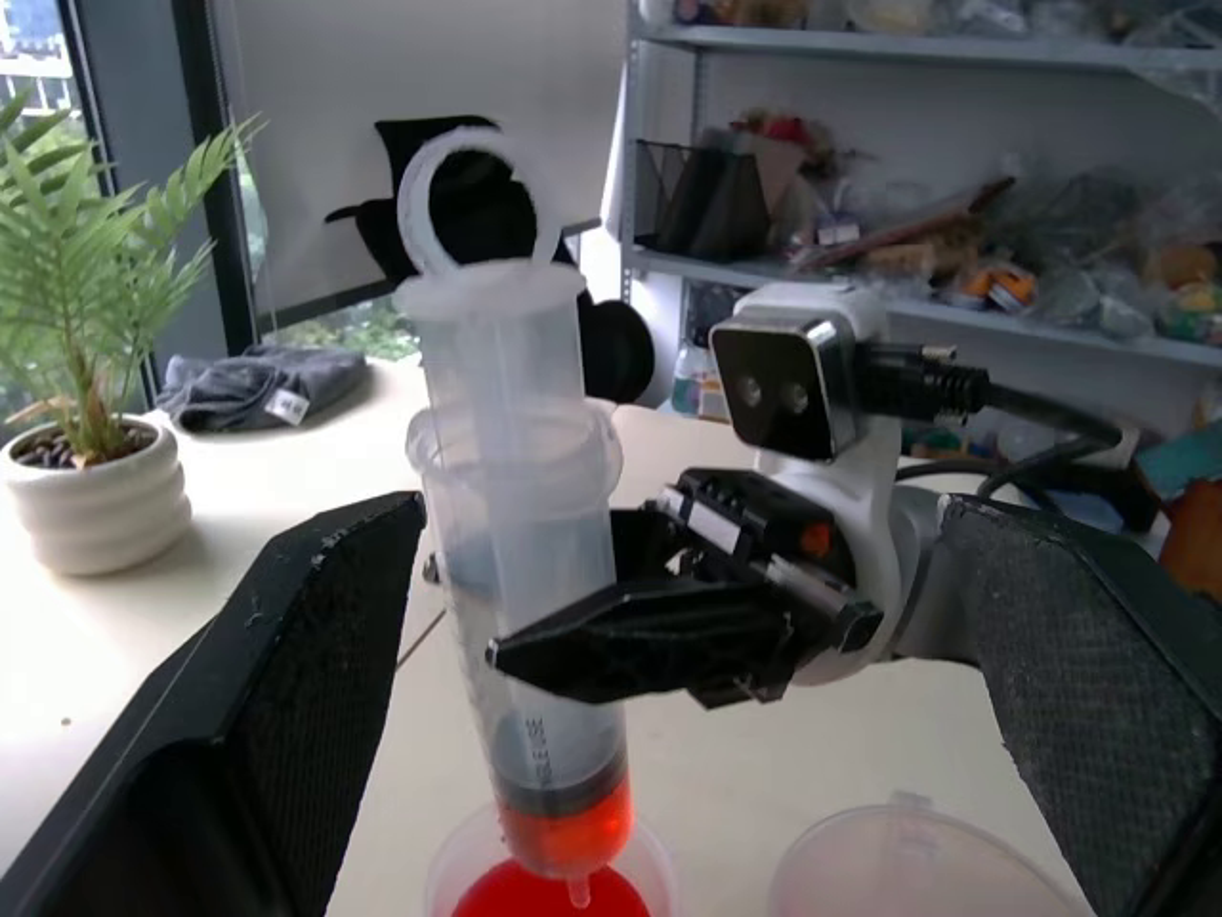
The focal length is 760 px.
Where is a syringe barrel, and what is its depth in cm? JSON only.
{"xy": [516, 459], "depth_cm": 16.3}
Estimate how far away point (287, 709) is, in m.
0.065
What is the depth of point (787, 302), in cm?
21.7
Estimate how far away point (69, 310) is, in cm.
40.4
